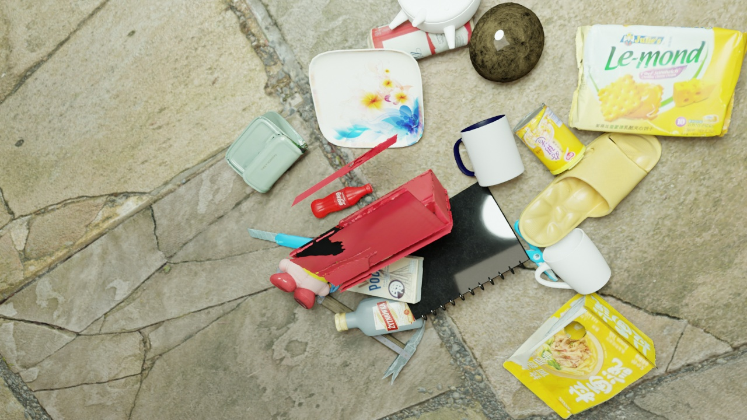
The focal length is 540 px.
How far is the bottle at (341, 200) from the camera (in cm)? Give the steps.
Endpoints: (311, 211), (372, 186)
Actual size ≈ 12.0 cm
Size in the image = √((372 − 311)² + (211 − 186)²) = 66 px
Distance from the camera = focal length × actual size / size in the image = 540 × 12.0 / 66 = 98.2 cm
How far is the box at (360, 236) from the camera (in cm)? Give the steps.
Endpoints: (306, 273), (447, 194)
Actual size ≈ 25.5 cm
Size in the image = √((447 − 306)² + (273 − 194)²) = 162 px
Distance from the camera = focal length × actual size / size in the image = 540 × 25.5 / 162 = 85.0 cm
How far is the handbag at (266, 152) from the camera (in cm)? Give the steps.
Endpoints: (290, 124), (241, 177)
Actual size ≈ 13.1 cm
Size in the image = √((290 − 241)² + (177 − 124)²) = 72 px
Distance from the camera = focal length × actual size / size in the image = 540 × 13.1 / 72 = 98.2 cm
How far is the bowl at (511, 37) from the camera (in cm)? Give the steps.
Endpoints: (507, 2), (507, 82)
Actual size ≈ 12.4 cm
Size in the image = 82 − 2 = 80 px
Distance from the camera = focal length × actual size / size in the image = 540 × 12.4 / 80 = 83.7 cm
